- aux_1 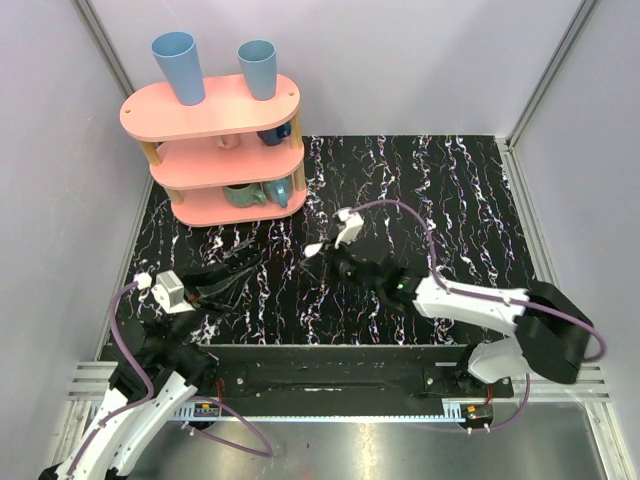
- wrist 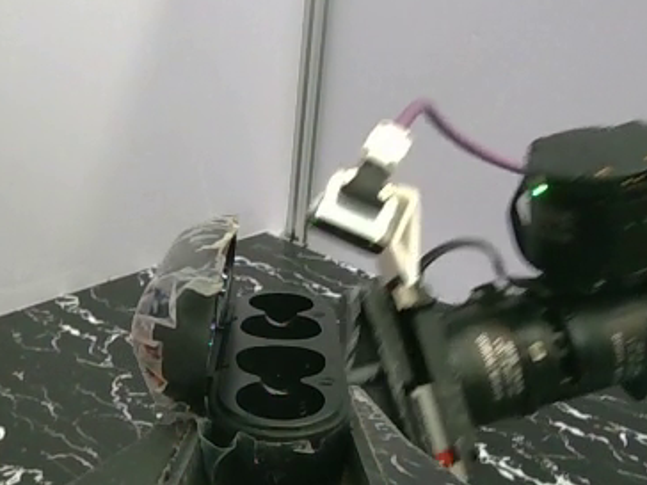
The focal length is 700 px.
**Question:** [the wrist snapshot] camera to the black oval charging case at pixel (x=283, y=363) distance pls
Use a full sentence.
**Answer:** The camera is separated from the black oval charging case at pixel (x=283, y=363) by 131 millimetres.

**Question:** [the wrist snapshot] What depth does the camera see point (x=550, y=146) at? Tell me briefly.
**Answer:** Point (x=550, y=146) lies at roughly 307 millimetres from the camera.

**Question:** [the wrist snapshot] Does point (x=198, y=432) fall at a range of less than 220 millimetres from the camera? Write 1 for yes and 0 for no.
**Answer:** 1

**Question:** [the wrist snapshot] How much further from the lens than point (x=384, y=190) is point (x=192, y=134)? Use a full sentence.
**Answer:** The front-to-back separation from point (x=384, y=190) back to point (x=192, y=134) is 632 millimetres.

